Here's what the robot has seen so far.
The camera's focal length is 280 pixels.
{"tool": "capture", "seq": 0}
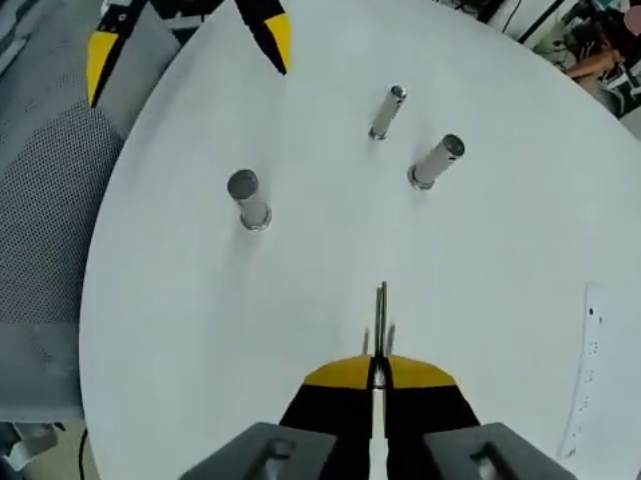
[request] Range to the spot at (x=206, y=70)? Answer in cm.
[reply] Its depth is about 24.6 cm.
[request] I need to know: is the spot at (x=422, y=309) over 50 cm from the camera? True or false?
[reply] false
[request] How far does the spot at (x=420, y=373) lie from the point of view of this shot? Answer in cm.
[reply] That's 8.8 cm.
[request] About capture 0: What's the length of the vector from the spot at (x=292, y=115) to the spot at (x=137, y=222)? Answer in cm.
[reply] That's roughly 16.9 cm.
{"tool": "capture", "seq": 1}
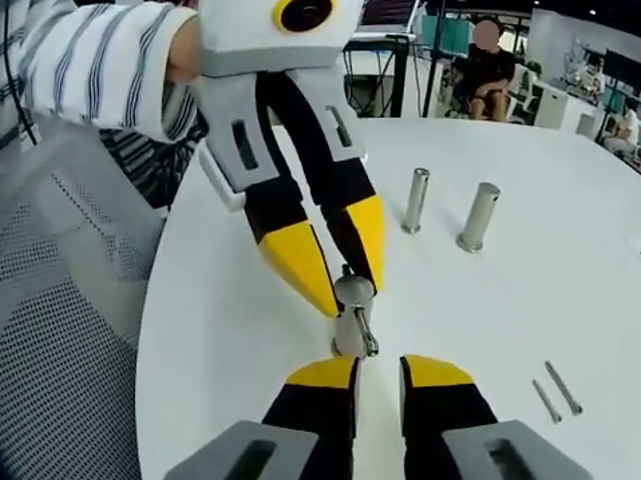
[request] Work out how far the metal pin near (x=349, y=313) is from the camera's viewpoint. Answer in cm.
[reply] The metal pin near (x=349, y=313) sits about 13.3 cm away.
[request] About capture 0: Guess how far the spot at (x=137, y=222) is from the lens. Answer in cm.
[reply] Close to 20.8 cm.
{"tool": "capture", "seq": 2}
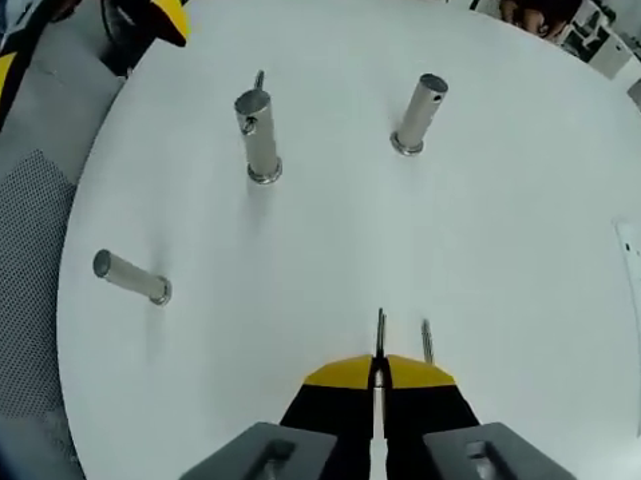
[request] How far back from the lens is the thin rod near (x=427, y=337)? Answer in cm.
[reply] That's 15.4 cm.
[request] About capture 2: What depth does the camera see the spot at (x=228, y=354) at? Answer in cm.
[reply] The depth is 14.8 cm.
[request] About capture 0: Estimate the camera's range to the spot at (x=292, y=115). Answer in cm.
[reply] It's roughly 24.2 cm from the lens.
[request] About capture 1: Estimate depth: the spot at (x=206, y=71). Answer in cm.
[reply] About 10.8 cm.
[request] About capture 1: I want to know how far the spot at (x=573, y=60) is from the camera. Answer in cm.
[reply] 278.5 cm.
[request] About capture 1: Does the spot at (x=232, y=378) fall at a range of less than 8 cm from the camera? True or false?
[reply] false
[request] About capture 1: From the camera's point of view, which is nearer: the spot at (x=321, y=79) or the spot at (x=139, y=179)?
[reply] That would be the spot at (x=321, y=79).
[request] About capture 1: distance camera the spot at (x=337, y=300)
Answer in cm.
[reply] Maybe 12.9 cm.
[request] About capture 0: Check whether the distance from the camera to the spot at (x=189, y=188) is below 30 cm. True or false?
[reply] true
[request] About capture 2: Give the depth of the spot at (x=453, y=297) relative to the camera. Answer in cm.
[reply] Somewhere near 16.2 cm.
